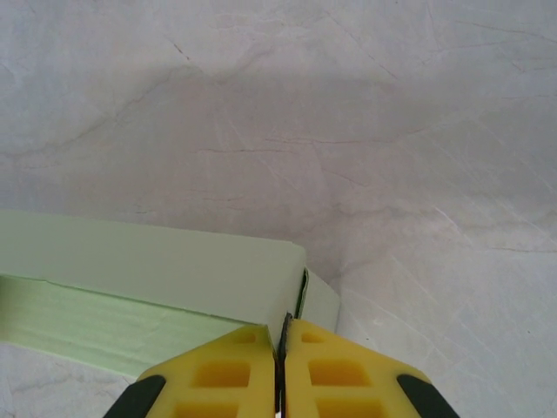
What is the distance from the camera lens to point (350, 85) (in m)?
0.195

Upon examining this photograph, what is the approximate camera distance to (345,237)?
7.59 inches

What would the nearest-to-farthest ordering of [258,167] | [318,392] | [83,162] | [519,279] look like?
1. [318,392]
2. [519,279]
3. [258,167]
4. [83,162]

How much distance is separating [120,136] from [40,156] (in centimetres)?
8.1

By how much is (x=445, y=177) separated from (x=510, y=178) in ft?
0.097

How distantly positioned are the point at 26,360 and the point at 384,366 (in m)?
0.308

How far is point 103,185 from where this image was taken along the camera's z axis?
0.250 metres

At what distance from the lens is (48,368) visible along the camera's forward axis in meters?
0.259

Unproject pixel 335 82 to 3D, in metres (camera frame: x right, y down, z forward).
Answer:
(0.035, -0.074, 0.198)

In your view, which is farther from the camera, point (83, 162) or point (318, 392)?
point (83, 162)

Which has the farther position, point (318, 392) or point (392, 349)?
point (392, 349)

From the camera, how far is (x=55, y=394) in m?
0.256

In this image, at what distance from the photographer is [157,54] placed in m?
0.239

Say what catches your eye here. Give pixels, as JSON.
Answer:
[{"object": "paper box", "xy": [157, 262]}]

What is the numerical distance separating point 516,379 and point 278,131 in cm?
17.9

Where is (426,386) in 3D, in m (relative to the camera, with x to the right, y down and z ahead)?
(0.026, 0.031, 0.059)

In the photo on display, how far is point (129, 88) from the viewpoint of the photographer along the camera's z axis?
0.246m

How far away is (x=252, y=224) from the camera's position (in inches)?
8.30
